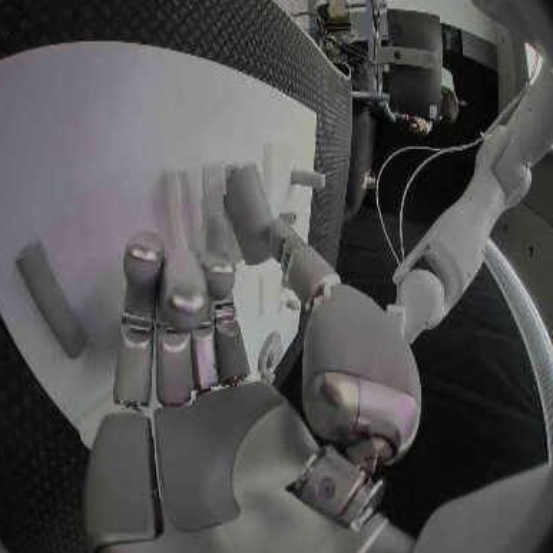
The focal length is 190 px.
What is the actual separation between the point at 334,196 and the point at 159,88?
468mm

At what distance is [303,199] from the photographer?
302 mm

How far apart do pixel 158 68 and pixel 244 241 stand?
11.5 cm

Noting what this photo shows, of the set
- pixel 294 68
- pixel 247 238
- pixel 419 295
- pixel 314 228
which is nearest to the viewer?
pixel 247 238

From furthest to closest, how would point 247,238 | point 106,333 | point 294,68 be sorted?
1. point 294,68
2. point 247,238
3. point 106,333

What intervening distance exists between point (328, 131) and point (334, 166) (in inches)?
3.58

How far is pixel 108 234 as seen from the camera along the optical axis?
3.09 inches

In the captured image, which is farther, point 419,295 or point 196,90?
point 419,295

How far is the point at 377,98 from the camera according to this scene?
80.1 cm

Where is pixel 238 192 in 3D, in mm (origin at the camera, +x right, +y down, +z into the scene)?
(-26, -48, 130)

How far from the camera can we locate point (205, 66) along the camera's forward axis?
100 millimetres

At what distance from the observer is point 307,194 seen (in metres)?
0.314

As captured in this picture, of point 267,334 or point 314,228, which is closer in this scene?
point 267,334

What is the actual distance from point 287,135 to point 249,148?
7.7 cm

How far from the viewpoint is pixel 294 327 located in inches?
16.97

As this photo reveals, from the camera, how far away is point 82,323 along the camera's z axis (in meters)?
0.072

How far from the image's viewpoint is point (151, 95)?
0.077 meters

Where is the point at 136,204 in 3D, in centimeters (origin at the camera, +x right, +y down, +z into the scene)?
(-8.1, -3.4, 9.0)

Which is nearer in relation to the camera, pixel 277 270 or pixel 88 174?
pixel 88 174

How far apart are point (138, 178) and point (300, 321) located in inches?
17.45

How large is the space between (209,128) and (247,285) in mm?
139

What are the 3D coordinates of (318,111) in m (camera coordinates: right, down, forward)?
(0.081, -0.232, 0.291)

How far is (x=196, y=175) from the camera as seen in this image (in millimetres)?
119
